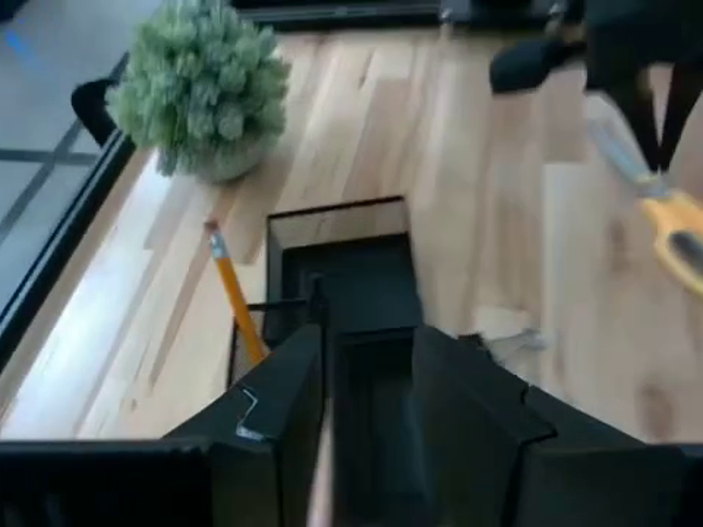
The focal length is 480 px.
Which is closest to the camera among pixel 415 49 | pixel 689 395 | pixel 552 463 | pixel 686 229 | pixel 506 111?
pixel 552 463

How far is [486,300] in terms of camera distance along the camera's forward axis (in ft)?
1.117

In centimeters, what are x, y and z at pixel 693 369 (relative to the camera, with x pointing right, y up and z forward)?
(20.8, -6.5, 29.4)

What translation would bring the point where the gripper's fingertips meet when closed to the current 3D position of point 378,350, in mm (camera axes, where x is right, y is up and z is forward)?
(11, -35, 193)

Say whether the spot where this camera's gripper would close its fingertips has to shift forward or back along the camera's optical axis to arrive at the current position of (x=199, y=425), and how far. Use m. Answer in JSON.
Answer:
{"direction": "back", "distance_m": 0.049}

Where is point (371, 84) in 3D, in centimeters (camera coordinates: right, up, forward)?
(2.0, 18.5, 49.1)

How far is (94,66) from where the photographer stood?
242.3cm

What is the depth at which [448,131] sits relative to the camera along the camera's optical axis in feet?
1.435

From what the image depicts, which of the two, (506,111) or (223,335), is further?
(506,111)

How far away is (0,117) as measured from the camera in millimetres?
2303

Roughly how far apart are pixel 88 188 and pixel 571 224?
0.438 meters

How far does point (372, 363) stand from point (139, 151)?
0.359 m

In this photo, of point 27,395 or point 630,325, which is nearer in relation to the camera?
point 630,325

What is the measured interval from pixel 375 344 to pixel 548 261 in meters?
0.147

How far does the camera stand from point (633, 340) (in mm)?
309

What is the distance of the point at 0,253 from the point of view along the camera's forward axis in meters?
1.778

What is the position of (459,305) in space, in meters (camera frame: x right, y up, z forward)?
(0.076, -0.030, 0.342)

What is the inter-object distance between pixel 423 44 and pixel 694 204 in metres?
0.303

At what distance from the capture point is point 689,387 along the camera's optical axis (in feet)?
0.948

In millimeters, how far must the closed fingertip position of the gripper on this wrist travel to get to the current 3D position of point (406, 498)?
192

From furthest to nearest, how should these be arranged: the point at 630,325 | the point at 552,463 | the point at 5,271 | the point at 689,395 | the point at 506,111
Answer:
the point at 5,271 → the point at 506,111 → the point at 630,325 → the point at 689,395 → the point at 552,463

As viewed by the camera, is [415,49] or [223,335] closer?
[223,335]

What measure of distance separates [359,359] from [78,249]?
0.990ft

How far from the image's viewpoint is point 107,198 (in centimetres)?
46.6

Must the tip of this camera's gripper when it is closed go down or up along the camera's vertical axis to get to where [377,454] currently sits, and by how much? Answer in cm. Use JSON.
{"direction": "down", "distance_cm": 9.4}

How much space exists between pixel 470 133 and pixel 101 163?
36.5 centimetres

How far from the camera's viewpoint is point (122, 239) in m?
0.431
